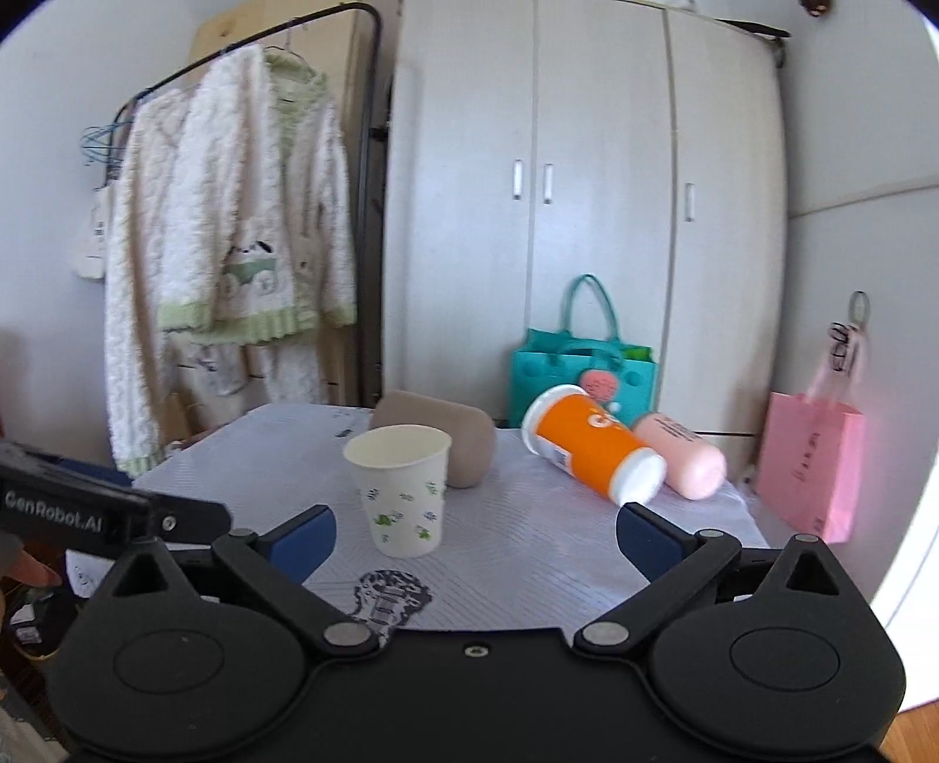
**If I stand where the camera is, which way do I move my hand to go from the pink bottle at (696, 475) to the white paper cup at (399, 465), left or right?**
left

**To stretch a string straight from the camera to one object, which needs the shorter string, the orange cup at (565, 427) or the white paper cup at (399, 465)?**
the white paper cup

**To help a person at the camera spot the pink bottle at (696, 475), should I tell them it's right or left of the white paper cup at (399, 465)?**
right

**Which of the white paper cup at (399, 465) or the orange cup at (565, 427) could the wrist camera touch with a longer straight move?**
the orange cup

